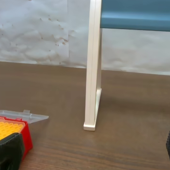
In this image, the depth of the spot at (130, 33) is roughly 57.1 centimetres.
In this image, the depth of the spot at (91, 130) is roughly 35.0 centimetres.
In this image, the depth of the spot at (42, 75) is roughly 59.6 centimetres.
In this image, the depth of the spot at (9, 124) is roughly 28.9 centimetres.
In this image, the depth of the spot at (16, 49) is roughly 69.0 centimetres.
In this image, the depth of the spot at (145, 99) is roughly 45.5 centimetres.
